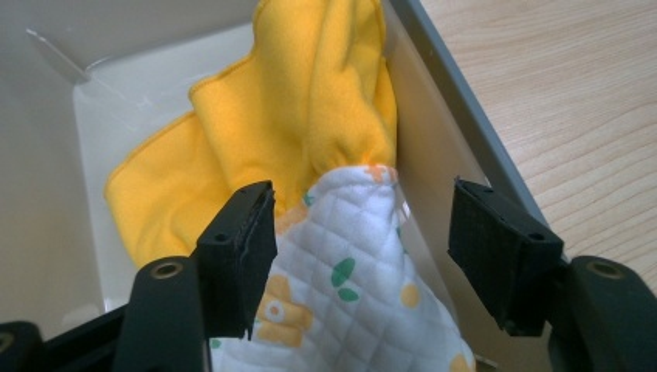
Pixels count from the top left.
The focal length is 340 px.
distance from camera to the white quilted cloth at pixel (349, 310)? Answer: Approx. 4.3 inches
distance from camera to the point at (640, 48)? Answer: Approx. 9.4 inches
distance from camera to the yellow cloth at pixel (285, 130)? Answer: Approx. 5.4 inches
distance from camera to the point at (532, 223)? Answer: Approx. 2.8 inches
